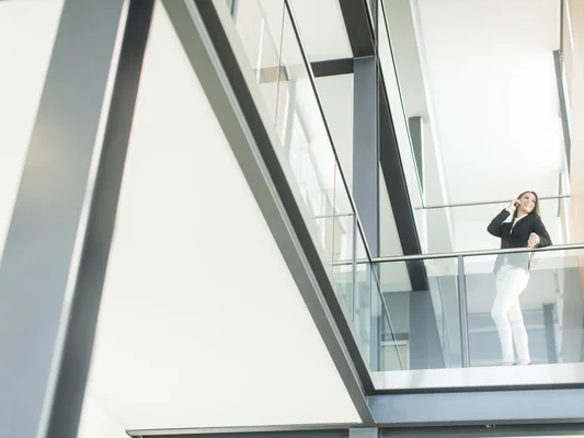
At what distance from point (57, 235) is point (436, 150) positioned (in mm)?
10650

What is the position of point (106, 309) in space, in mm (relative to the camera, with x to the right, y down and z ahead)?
(-1012, 494, 4360)

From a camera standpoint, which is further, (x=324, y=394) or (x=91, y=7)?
(x=324, y=394)

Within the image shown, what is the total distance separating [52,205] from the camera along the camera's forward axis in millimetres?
2000

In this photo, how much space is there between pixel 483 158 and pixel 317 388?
27.9 ft

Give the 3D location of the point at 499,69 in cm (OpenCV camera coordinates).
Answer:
(294, -213, 1125)

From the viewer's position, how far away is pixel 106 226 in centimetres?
204

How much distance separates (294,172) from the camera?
3826 millimetres

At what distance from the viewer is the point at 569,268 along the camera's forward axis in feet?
20.0

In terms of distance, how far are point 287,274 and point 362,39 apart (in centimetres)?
419

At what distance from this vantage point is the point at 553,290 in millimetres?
5934

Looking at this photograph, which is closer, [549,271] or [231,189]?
[231,189]

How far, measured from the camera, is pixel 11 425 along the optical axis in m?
1.75

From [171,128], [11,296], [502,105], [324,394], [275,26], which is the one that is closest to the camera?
[11,296]

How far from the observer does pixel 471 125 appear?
12.3 metres

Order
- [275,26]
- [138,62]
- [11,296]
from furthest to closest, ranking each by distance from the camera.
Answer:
[275,26]
[138,62]
[11,296]

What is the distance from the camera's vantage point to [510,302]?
19.3ft

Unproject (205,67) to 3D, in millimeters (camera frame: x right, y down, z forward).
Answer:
(-288, -505, 2651)

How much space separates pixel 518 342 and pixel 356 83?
3.04 m

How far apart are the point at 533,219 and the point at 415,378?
1.74 metres

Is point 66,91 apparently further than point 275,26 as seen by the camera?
No

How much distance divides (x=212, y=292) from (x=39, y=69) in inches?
67.7

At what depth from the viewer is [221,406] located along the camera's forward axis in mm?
5626
